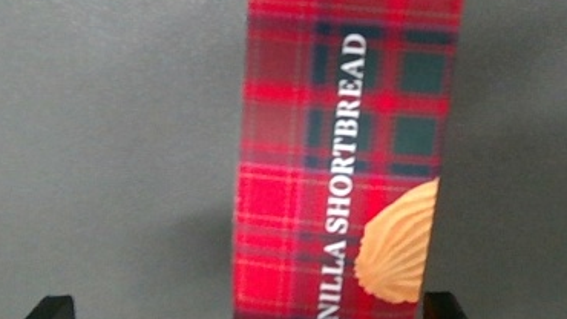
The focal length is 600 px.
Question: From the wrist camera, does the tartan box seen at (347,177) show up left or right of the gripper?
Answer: right

